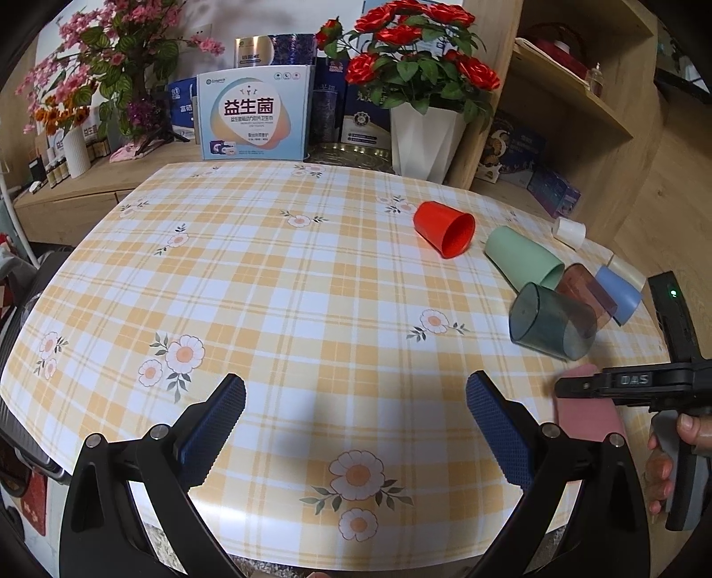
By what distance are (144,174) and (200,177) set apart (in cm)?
29.2

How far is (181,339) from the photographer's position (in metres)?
0.216

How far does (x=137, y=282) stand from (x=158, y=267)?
0.033 meters

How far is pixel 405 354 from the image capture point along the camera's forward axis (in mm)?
242

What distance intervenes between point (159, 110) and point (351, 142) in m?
0.672

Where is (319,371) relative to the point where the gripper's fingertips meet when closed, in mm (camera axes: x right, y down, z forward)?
(-28, 28, 89)

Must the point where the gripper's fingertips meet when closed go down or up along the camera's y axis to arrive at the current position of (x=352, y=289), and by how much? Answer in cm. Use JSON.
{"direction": "up", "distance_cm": 4.1}

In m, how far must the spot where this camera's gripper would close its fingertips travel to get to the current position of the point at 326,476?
0.100

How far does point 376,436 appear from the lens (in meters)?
0.188

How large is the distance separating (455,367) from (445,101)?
0.443 metres

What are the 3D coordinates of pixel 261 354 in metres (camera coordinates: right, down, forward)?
(-0.079, 0.050, 0.221)

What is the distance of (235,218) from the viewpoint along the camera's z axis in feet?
1.148

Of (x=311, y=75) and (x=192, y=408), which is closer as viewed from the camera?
(x=192, y=408)

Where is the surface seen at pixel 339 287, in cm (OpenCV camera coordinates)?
(-1.5, -0.8, 28.6)

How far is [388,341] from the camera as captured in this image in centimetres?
24.9

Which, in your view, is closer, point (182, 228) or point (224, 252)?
point (224, 252)

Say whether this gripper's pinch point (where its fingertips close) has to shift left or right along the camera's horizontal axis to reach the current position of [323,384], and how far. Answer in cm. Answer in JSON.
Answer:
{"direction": "left", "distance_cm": 2.4}

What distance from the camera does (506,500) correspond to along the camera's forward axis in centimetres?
15.1

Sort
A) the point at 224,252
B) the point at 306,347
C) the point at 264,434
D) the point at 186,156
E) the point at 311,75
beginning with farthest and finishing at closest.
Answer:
1. the point at 186,156
2. the point at 311,75
3. the point at 224,252
4. the point at 306,347
5. the point at 264,434

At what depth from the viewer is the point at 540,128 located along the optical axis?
0.637m

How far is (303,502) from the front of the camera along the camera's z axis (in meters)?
0.146

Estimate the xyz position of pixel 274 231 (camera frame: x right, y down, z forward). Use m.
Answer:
(-0.103, -0.082, 0.339)

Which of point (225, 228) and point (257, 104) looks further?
point (257, 104)

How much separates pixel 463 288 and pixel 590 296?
191 millimetres

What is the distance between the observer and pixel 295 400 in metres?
0.199

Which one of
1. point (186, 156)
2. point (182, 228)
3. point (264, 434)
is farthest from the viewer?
point (186, 156)

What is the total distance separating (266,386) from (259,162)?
0.471m
